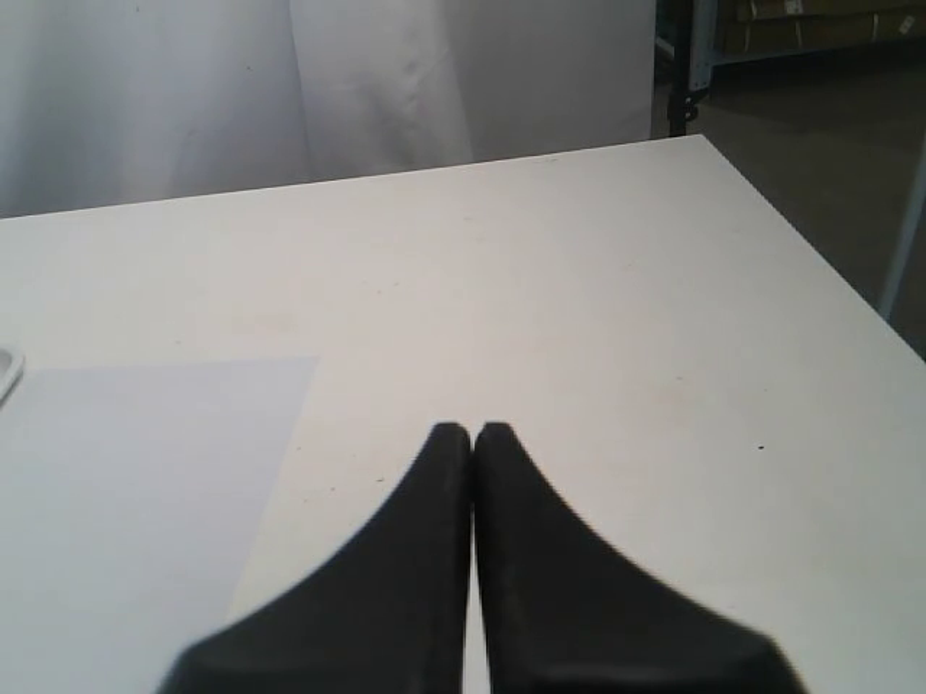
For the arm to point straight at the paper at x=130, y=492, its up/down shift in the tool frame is 13.4 cm down.
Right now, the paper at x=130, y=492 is 29.7 cm from the gripper tips.
